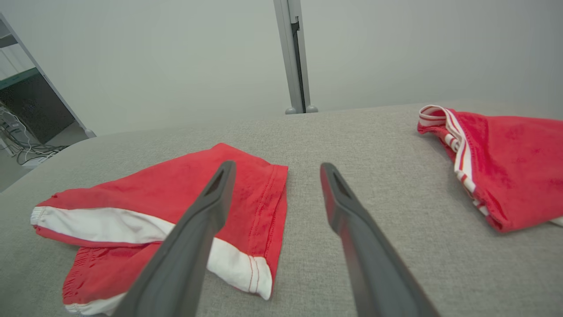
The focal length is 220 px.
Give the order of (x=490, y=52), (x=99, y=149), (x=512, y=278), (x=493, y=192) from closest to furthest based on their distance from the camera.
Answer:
(x=512, y=278), (x=493, y=192), (x=99, y=149), (x=490, y=52)

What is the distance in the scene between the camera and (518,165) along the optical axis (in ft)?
0.648

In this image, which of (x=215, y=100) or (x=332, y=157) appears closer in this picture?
(x=332, y=157)

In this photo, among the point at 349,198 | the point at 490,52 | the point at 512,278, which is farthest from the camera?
the point at 490,52

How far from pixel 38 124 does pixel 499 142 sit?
8.053ft

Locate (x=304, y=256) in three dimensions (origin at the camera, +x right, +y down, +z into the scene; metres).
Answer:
(0.022, 0.091, 0.190)

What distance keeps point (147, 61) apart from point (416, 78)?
2.757 ft

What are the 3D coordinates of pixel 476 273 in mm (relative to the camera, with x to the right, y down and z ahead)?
(151, 91, 156)

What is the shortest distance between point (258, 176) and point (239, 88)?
544 millimetres

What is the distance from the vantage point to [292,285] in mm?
175

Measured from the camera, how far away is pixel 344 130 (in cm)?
34.1

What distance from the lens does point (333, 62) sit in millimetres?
612

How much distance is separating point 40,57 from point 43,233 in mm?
977

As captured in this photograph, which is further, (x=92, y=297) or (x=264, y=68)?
(x=264, y=68)

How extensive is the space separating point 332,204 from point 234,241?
0.135 m

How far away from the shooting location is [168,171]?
23.8 cm

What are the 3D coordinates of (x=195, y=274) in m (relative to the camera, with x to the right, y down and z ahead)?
(-0.025, 0.035, 0.063)

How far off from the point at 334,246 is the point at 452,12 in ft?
2.063

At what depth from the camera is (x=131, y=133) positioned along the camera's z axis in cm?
52.2

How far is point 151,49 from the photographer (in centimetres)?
68.4

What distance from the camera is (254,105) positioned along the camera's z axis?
73.8 cm

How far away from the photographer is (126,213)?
0.198 m
